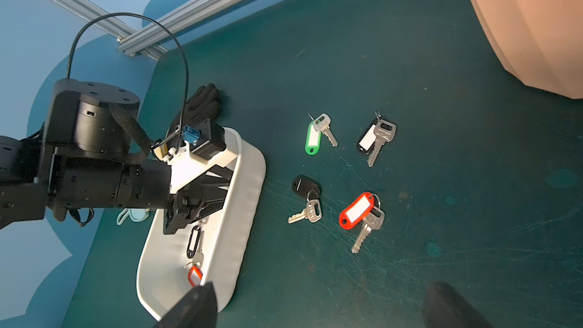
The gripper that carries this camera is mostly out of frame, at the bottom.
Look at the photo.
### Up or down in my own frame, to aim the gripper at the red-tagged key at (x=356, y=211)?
Down.

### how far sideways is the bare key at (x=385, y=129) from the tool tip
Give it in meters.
0.079 meters to the right.

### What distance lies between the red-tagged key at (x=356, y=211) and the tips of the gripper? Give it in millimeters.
220 millimeters.

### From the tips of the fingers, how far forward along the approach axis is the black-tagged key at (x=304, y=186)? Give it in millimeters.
245 millimeters.

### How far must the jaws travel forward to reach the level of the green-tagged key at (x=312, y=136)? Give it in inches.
11.5 inches.

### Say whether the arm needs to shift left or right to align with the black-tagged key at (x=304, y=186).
Left.

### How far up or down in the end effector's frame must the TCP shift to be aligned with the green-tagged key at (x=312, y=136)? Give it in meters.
0.064 meters down.

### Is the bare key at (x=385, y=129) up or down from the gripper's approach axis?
Down.

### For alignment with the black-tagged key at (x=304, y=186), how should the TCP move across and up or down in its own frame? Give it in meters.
0.019 meters to the left and 0.113 meters down.

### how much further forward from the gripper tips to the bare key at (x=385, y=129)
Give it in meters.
0.241 meters.

